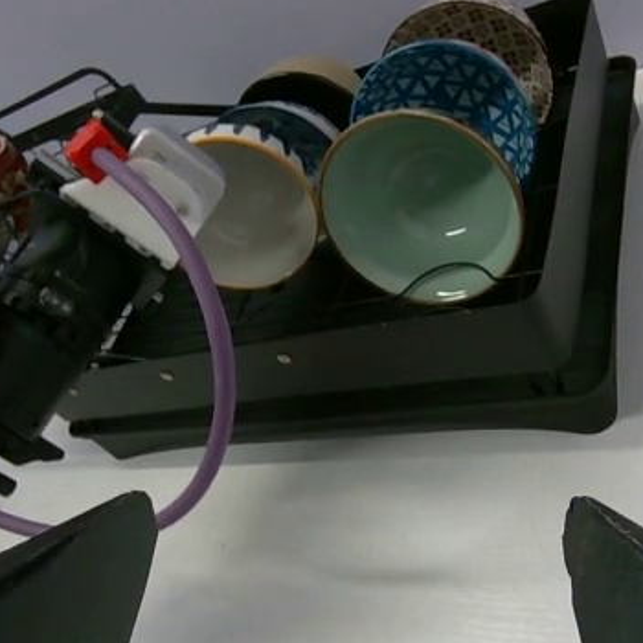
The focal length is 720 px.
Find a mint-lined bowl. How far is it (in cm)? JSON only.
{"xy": [419, 206], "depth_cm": 43.3}
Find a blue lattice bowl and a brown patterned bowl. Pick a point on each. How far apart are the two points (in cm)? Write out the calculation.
Blue lattice bowl: at (447, 87), depth ≈ 41.3 cm
Brown patterned bowl: at (467, 24), depth ≈ 43.3 cm
Gap in the image plane ≈ 5.0 cm
Depth gap = 43.3 - 41.3 = 2.0 cm
Distance = √(gap in the image plane² + depth gap²) = √(5.0² + 2.0²) = 5.4 cm
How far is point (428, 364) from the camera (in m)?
0.387
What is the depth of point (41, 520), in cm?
59.7
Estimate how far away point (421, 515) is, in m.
0.423
